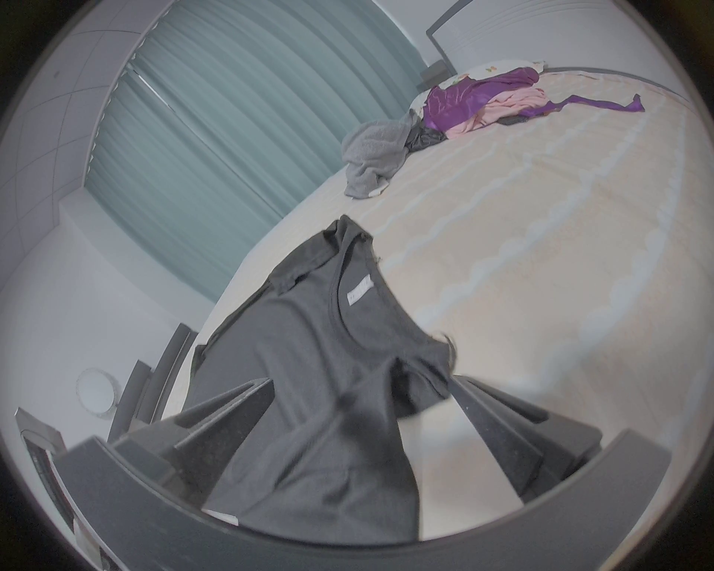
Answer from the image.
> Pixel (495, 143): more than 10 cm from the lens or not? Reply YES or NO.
YES
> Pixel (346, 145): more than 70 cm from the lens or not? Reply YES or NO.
NO
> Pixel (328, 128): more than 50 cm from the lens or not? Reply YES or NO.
YES
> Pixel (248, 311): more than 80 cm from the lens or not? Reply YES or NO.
NO
